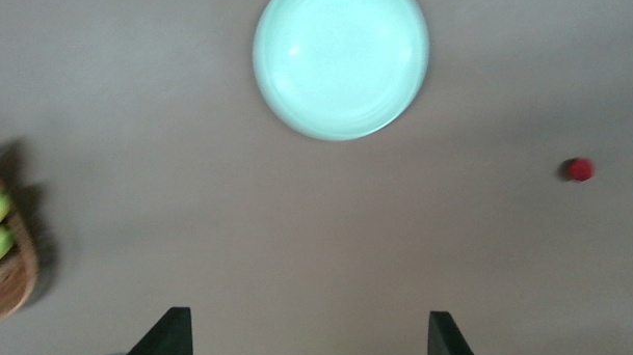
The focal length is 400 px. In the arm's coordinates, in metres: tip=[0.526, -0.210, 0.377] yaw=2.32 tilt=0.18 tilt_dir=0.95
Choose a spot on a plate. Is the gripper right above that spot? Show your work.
Plate: pixel (343, 47)
Going straight down, the gripper lands at: (317, 154)
Error right in the picture ≈ 0.036 m
Error up in the picture ≈ 0.134 m
Picture right, in the arm's axes = (cos(yaw), sin(yaw)) = (cos(2.32), sin(2.32)) = (-0.681, 0.732)
Picture up, in the arm's axes = (-sin(yaw), cos(yaw)) = (-0.732, -0.681)
Move = error right × picture right + error up × picture up = 0.036 × (-0.681, 0.732) + 0.134 × (-0.732, -0.681) = (-0.123, -0.065) m
Target = tip + move = (0.526, -0.210) + (-0.123, -0.065) = (0.403, -0.275) m
Length of the move = √((-0.123)² + (-0.065)²) = 0.139 m
Lined up (within 0.02 m)? 0.139 ≥ 0.02, so no
